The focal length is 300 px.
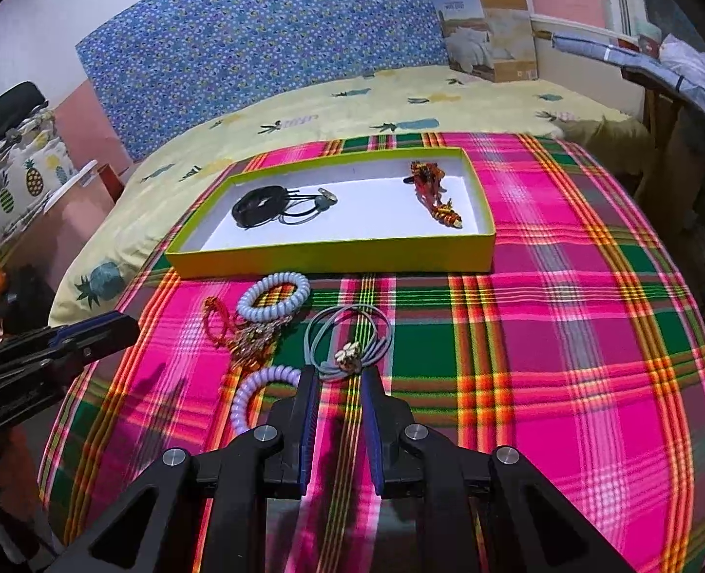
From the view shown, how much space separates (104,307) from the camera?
53.0cm

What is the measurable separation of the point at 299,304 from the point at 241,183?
9.09 inches

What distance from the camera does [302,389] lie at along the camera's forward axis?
0.327ft

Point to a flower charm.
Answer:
(347, 353)

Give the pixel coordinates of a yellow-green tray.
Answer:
[330,261]

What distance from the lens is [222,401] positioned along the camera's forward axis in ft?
0.547

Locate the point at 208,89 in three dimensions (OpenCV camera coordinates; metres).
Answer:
(-0.653, -0.934, 1.060)

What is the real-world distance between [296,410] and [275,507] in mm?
81

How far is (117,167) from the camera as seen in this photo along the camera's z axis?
108.7cm

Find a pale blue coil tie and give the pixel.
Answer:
(274, 297)

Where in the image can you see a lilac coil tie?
(251, 388)

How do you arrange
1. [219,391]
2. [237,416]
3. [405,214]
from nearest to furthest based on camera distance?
1. [237,416]
2. [219,391]
3. [405,214]

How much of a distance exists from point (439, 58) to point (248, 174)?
4.963ft

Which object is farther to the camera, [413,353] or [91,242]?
[91,242]

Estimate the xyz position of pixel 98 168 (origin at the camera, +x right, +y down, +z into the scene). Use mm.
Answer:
(-1240, -609, 993)

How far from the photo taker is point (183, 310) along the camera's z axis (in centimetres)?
23.1

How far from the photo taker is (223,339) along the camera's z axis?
20.0 cm

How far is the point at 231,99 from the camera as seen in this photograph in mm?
1134

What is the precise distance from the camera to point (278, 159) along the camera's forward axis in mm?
420

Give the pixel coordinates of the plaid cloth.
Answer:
[559,363]
